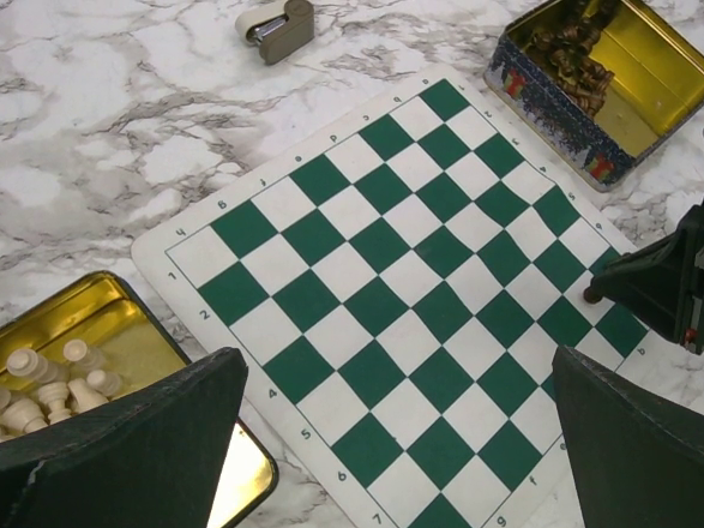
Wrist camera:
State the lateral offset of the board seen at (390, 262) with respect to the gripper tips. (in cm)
1.6 centimetres left
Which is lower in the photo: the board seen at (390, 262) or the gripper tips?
The gripper tips
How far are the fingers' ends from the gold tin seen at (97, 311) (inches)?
About 11.1 inches
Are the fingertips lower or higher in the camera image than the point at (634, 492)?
Higher
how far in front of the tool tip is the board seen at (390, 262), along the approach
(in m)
About 0.202 metres
